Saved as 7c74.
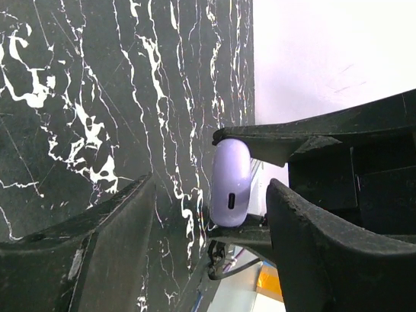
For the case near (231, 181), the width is 20 millimeters.
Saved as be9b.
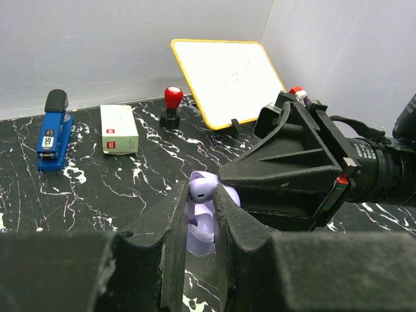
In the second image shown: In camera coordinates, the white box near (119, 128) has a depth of 414 millimeters.
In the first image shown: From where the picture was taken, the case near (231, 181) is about 147 millimeters away.
